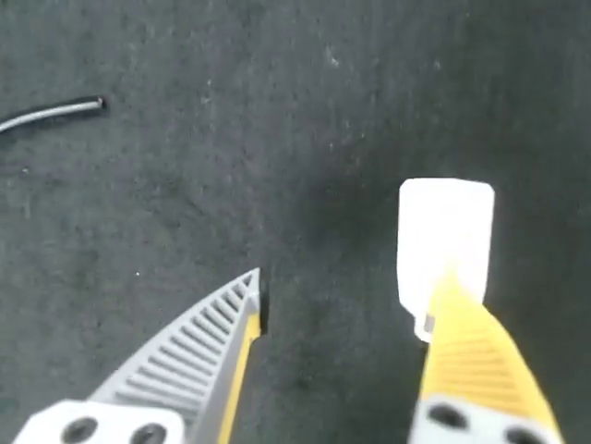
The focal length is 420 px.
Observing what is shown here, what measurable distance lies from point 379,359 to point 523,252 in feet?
0.23

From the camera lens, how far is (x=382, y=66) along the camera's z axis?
152mm

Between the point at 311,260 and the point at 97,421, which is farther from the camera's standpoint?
the point at 311,260

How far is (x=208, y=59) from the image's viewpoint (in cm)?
14.9

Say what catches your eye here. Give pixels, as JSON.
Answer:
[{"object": "white block", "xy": [445, 232]}]

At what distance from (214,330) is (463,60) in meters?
0.13

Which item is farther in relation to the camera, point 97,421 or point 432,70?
point 432,70

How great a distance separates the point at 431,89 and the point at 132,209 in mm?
118

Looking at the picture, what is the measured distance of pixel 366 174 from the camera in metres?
0.16

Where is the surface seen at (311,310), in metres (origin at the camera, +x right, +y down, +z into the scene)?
(0.010, 0.036, 0.164)

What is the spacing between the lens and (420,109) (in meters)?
0.15

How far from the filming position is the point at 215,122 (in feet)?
0.50

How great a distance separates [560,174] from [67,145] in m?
0.18

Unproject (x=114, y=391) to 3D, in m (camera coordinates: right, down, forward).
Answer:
(-0.034, 0.034, 0.083)

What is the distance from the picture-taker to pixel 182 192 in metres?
0.15

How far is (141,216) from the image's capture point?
6.12 inches

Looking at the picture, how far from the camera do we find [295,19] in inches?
5.85

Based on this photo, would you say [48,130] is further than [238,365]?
Yes
